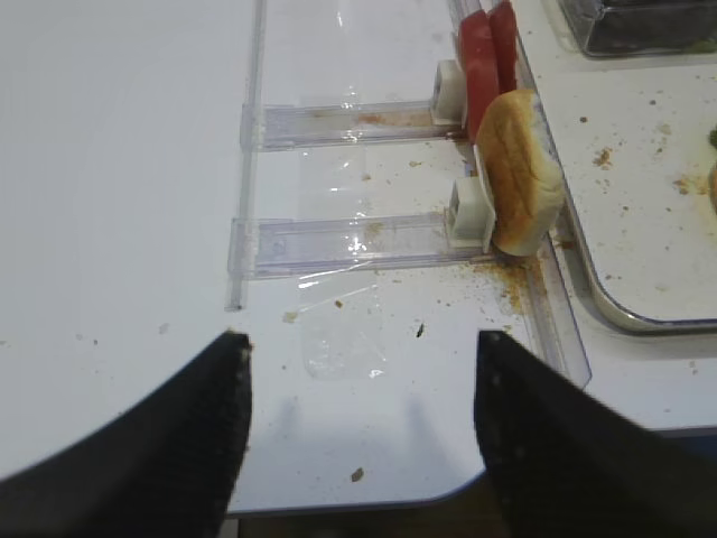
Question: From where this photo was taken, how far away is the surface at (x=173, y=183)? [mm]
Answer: 362 mm

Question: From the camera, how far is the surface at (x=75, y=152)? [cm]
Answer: 38.4 cm

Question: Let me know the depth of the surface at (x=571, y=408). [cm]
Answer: 8.5 cm

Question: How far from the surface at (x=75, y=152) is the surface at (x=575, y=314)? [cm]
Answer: 33.9 cm

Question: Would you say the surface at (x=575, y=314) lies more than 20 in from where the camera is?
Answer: Nope

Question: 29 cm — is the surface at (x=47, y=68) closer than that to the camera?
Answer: Nope

